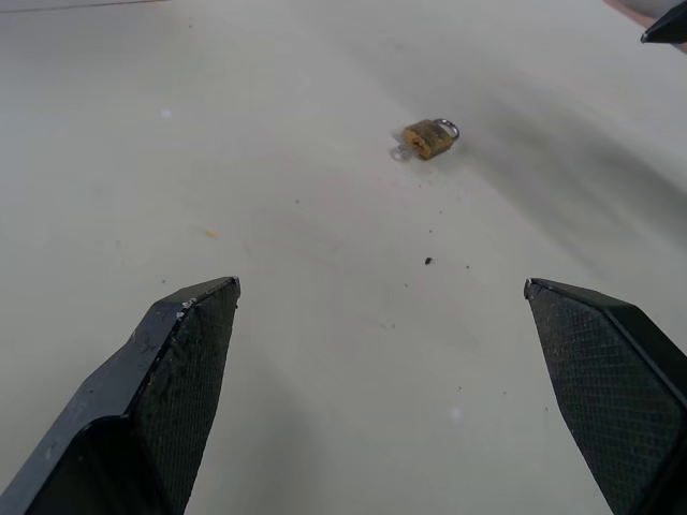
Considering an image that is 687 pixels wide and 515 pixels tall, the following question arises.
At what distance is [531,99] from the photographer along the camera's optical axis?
323mm

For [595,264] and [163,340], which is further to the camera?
[595,264]

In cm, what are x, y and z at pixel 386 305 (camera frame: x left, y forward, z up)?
(-1.8, 17.1, -1.8)

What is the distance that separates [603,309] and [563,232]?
0.184 m

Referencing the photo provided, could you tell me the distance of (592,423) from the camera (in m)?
0.074

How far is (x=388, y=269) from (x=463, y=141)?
0.122m

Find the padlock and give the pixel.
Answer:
(429, 138)

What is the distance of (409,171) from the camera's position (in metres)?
0.230

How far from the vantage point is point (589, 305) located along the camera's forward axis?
3.04 inches

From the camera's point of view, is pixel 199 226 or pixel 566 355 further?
pixel 199 226

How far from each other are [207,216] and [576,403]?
142 mm

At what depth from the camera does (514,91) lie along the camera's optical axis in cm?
32.0

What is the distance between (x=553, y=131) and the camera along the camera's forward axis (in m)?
0.304

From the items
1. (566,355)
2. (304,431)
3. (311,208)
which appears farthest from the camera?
(311,208)

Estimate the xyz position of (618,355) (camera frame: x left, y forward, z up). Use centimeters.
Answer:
(-4.6, 6.8, -1.6)

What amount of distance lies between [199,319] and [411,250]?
133mm

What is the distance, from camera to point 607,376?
0.233 feet

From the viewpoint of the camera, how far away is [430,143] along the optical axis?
0.782 ft
